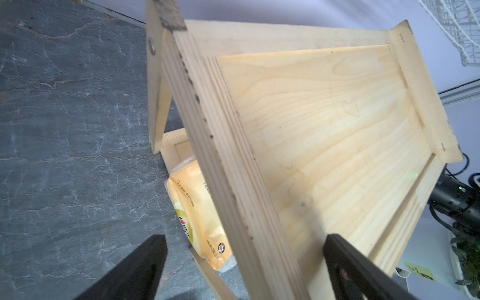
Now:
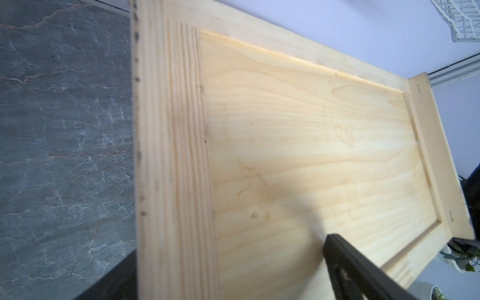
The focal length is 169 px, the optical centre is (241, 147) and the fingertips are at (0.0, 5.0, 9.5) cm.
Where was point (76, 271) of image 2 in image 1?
[85, 271]
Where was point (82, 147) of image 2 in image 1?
[100, 150]
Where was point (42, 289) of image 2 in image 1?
[52, 287]
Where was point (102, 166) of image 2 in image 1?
[117, 169]
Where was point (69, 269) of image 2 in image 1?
[79, 269]
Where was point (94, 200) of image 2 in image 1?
[107, 202]
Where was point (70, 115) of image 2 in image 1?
[92, 119]
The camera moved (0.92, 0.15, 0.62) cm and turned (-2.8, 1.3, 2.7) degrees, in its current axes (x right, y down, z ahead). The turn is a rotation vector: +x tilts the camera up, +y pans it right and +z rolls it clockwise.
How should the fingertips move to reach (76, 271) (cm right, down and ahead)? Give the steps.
Same point in image 1: (85, 271)
Lens distortion: small
With the camera's turn undone = (85, 271) rotated by (2.8, -1.3, -2.7) degrees = (89, 268)
Parallax in x = 89 − 76 = 13 px
Pixels from centre = 89 − 241 = -152 px
Depth = (focal length × move right − pixels from centre × move ahead) / parallax = (169 × 0.92 − (-152) × 0.62) / 13 = (155.48 − (-94.24)) / 13 = 249.72 / 13 = 19.2 cm
Right of the camera ≈ -18.9 cm
Down from the camera ≈ 13.2 cm
Offset = (right, down, depth) − fingertips = (-18.9, 13.2, 19.2) − (0.0, 5.0, 9.5) = (-18.9, 8.2, 9.7) cm
Between the fingers? no
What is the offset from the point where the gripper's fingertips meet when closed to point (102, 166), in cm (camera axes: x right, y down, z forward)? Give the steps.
Same point in image 1: (117, 169)
Lens distortion: small
With the camera's turn undone = (117, 169) rotated by (2.8, -1.3, -2.7) degrees = (113, 167)
Parallax in x = 113 − 102 = 11 px
Pixels from centre = 113 − 241 = -128 px
Depth = (focal length × move right − pixels from centre × move ahead) / parallax = (169 × 0.92 − (-128) × 0.62) / 11 = (155.48 − (-79.36)) / 11 = 234.84 / 11 = 21.3 cm
Right of the camera ≈ -17.7 cm
Down from the camera ≈ 2.2 cm
Offset = (right, down, depth) − fingertips = (-17.7, 2.2, 21.3) − (0.0, 5.0, 9.5) = (-17.7, -2.8, 11.8) cm
Between the fingers? no
